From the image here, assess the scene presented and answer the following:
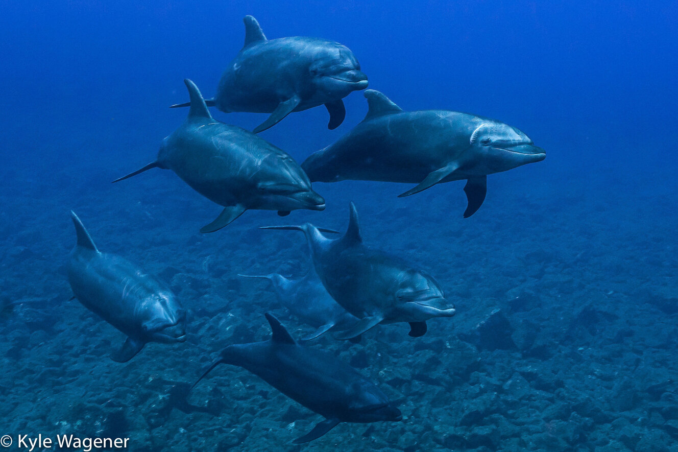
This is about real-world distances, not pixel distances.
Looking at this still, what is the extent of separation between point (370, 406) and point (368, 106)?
2912mm

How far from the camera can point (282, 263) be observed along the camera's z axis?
11.2 m

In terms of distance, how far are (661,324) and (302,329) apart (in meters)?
8.10

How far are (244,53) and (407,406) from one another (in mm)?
5037

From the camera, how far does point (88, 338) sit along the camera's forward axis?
811 centimetres

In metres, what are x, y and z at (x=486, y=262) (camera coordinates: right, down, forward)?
(4.27, 1.05, 12.86)

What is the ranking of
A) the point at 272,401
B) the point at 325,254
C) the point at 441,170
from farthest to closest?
1. the point at 272,401
2. the point at 325,254
3. the point at 441,170

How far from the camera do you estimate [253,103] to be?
4.22 meters

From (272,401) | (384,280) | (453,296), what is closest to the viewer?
(384,280)

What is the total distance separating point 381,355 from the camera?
714 cm

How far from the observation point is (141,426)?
5633 millimetres

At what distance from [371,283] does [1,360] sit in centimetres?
727

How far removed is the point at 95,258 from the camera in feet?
17.1

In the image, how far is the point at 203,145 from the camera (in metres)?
3.62

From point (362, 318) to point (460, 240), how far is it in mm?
11384

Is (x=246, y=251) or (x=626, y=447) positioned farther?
(x=246, y=251)

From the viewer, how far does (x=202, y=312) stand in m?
8.95

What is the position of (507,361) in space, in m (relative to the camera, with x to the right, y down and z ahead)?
(3.00, 2.41, 7.92)

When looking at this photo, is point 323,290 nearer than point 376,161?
No

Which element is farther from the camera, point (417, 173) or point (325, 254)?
point (325, 254)

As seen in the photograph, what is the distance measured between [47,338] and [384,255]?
752cm

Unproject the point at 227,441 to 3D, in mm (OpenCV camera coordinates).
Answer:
(-1405, 2707, 5590)

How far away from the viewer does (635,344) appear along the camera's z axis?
9.06 metres
